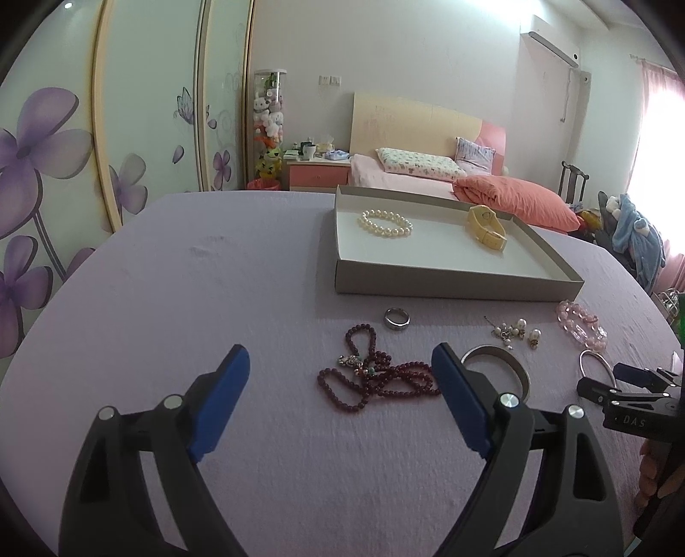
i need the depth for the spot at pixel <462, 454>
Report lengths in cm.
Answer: 12.4
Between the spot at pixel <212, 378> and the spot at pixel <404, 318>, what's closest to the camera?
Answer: spot at pixel <212, 378>
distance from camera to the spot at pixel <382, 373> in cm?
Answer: 17.3
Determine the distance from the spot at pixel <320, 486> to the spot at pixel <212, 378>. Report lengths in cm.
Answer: 8.7
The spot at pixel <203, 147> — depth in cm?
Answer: 116.8
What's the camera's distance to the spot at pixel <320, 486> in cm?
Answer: 10.8
